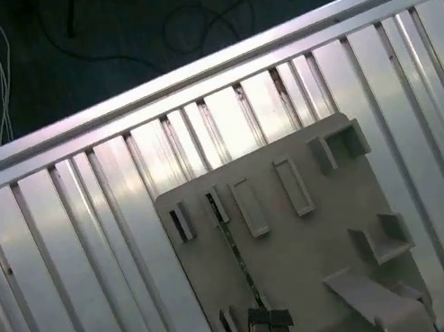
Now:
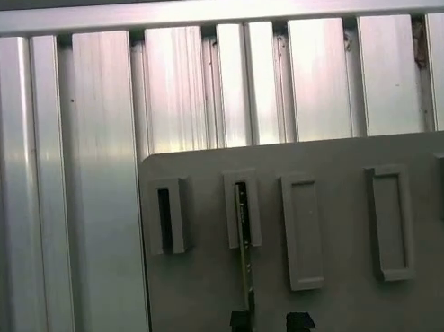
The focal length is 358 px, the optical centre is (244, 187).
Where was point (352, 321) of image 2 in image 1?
[293, 243]
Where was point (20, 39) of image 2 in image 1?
[66, 161]
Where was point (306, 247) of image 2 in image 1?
[253, 213]
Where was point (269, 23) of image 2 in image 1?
[194, 103]
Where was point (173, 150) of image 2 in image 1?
[168, 189]
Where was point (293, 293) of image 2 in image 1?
[256, 239]
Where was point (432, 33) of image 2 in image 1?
[283, 75]
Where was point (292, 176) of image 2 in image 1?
[233, 181]
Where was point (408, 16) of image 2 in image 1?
[267, 71]
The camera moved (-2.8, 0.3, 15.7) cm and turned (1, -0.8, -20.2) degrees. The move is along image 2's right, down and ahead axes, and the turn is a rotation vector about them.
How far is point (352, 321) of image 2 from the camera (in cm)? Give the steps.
Same point in image 1: (293, 243)
Lens distortion: small
Corrected for the turn = (293, 243) rotated by (-1, 0.8, 20.2) degrees = (275, 264)
Shift in x = 275 − 352 = -77 px
Pixels from centre = 275 − 244 = 31 px
Depth = (focal length × move right − pixels from centre × move ahead) / shift = (358 × (-2.8) − 31 × 15.7) / (-77) = (-1002.4 − 486.7) / (-77) = -1489.1 / (-77) = 19.3 cm
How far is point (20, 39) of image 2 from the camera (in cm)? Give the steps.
Same point in image 1: (66, 161)
Lens distortion: small
Corrected for the turn = (66, 161) rotated by (-1, 0.8, 20.2) degrees = (91, 109)
Shift in x = 91 − 20 = 71 px
Pixels from centre = 91 − 244 = -153 px
Depth = (focal length × move right − pixels from centre × move ahead) / shift = (358 × (-2.8) − (-153) × 15.7) / 71 = (-1002.4 − (-2402.1)) / 71 = 1399.7 / 71 = 19.7 cm
